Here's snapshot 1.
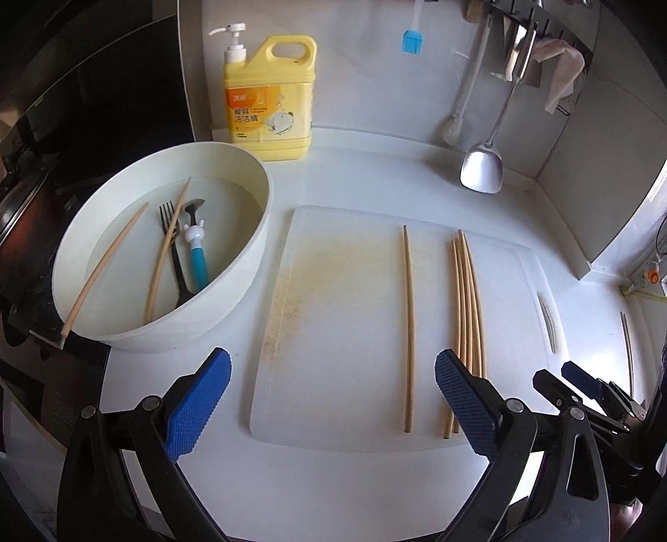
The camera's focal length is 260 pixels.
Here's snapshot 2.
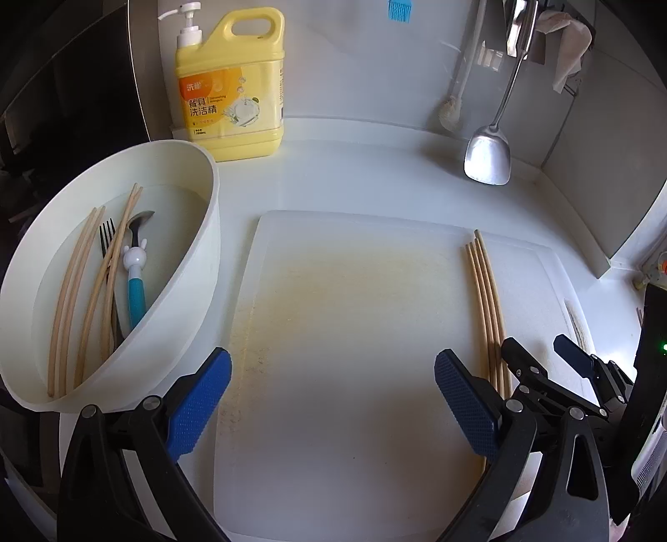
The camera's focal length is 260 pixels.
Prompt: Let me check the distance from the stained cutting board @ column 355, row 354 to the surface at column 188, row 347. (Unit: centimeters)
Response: 11.6 cm

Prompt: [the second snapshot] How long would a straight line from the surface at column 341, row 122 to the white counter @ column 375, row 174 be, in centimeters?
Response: 11.9 cm

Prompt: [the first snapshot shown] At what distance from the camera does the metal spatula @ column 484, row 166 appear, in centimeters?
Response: 37.2 cm

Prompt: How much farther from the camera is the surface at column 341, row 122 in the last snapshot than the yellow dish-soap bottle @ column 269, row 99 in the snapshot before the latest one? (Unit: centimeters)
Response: 4.9 cm

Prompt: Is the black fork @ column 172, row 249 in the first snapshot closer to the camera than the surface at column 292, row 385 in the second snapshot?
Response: no

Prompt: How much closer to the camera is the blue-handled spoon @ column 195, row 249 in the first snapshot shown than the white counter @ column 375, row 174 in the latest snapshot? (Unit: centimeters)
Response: 8.4 cm

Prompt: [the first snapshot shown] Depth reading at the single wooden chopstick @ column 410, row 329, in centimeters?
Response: 23.6 cm

